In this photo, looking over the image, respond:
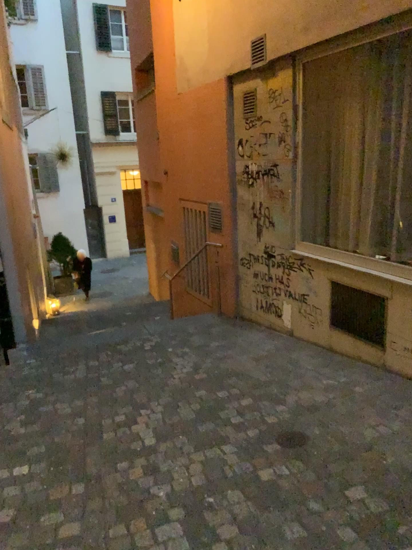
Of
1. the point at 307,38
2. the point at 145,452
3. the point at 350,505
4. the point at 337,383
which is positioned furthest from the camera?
the point at 307,38

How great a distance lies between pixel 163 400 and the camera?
3249 mm

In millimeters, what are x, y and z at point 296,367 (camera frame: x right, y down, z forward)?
(710, 726, 3598)

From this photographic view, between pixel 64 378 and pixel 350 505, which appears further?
pixel 64 378

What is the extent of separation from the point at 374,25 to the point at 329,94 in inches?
32.3

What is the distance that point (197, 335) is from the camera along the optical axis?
15.5 ft

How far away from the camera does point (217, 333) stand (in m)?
4.76

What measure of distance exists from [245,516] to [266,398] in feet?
3.86

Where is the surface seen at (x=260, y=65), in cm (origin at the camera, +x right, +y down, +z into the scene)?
(49, -188, 412)

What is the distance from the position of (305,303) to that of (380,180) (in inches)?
49.3

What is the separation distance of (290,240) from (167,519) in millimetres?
2800

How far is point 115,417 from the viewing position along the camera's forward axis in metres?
3.04

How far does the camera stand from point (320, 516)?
1.94 metres

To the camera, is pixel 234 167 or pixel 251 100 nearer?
pixel 251 100

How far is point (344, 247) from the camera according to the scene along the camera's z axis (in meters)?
3.93

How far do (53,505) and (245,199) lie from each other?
340cm

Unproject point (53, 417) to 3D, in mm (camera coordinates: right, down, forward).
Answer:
(-1029, 960, 3107)

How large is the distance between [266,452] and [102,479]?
0.86m

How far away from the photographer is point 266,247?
456 cm

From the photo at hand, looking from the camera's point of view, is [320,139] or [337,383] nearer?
[337,383]

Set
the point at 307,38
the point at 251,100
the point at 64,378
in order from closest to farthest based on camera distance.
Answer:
the point at 307,38 → the point at 64,378 → the point at 251,100

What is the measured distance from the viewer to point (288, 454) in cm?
242

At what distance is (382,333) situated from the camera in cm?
330
